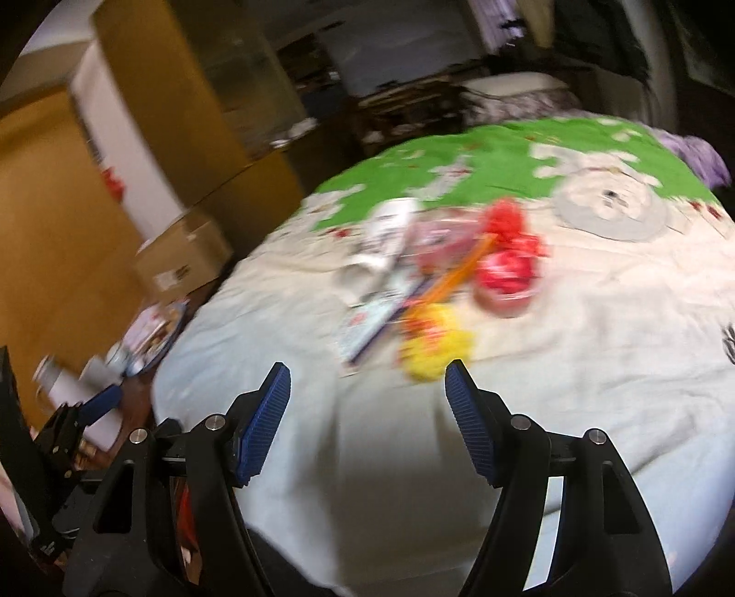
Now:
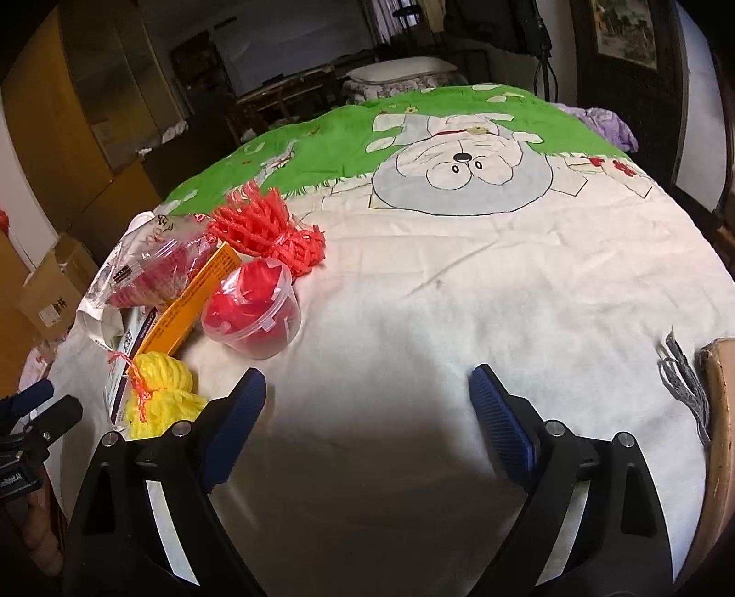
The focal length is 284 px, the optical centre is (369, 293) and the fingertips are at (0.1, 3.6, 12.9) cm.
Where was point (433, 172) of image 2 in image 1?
[594, 204]
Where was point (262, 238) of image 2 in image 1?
[514, 236]
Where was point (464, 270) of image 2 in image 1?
[627, 274]
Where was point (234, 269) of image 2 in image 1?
[488, 254]
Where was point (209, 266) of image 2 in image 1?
[476, 248]
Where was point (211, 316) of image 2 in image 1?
[485, 283]
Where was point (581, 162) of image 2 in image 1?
[686, 205]
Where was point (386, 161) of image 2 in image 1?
[557, 189]
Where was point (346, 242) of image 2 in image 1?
[555, 247]
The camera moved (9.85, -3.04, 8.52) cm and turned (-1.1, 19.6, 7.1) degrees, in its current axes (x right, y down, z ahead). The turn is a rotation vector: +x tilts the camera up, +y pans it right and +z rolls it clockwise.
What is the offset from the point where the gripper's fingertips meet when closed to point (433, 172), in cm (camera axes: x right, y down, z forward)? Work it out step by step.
Same point in image 1: (594, 204)
Lens distortion: too large to triangulate
Depth by eye ≈ 23.1 cm
Right of the camera ≈ 5.7 cm
Down from the camera ≈ -10.8 cm
From the fingertips = (right, down, depth) - fingertips = (5.7, -10.8, 23.1) - (0.1, 3.6, 12.9) = (5.6, -14.4, 10.2) cm
Would closing now pinch that exact spot? no
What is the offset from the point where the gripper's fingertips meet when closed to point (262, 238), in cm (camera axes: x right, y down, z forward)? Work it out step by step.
Same point in image 1: (514, 236)
Lens distortion: too large to triangulate
Depth by eye ≈ 15.5 cm
Right of the camera ≈ -6.2 cm
Down from the camera ≈ -3.2 cm
From the fingertips = (right, down, depth) - fingertips = (-6.2, -3.2, 15.5) - (0.1, 3.6, 12.9) = (-6.3, -6.8, 2.6) cm
Would closing now pinch that exact spot? no
